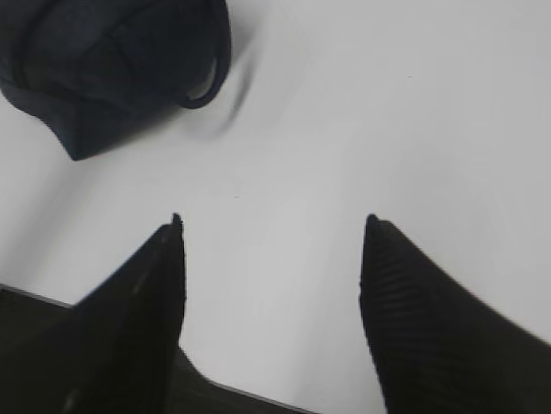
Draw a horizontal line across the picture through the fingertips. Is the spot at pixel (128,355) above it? no
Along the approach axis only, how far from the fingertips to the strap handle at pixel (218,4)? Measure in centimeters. 38.5 centimeters
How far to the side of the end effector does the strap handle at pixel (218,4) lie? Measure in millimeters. 44 millimeters to the left
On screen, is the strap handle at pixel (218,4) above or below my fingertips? above
